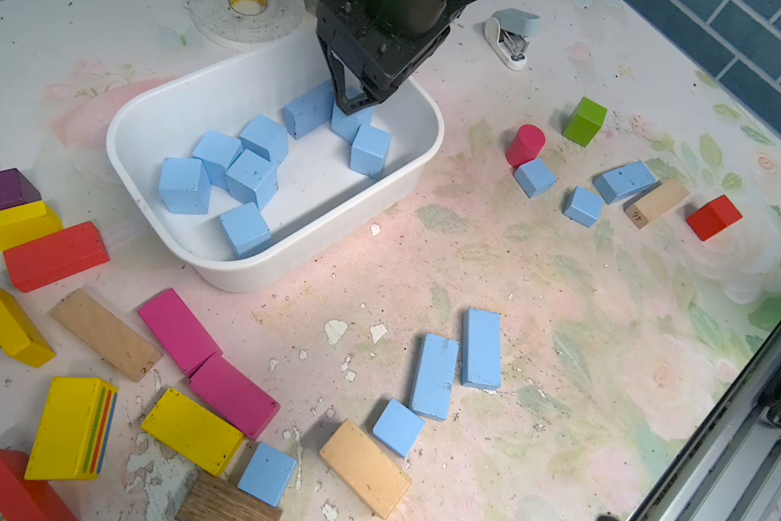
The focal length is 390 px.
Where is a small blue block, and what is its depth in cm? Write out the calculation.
Pixel: (398, 426)
Edges: (380, 414), (415, 441)
Size in pixels = √((415 - 380)² + (441 - 414)²) = 44 px
Real size ≈ 3.2 cm
Distance from the camera = focal length × real size / size in pixels = 390 × 3.2 / 44 = 28.4 cm
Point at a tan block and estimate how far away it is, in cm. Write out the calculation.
Pixel: (364, 467)
Edges: (333, 433), (398, 502)
Size in pixels = √((398 - 333)² + (502 - 433)²) = 95 px
Real size ≈ 5.9 cm
Distance from the camera = focal length × real size / size in pixels = 390 × 5.9 / 95 = 24.2 cm
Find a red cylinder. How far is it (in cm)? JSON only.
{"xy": [525, 146], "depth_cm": 39.4}
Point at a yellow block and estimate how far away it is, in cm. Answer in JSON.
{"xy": [192, 431], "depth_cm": 26.4}
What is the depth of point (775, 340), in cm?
40.0
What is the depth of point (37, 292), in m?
0.296
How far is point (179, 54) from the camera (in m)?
0.403
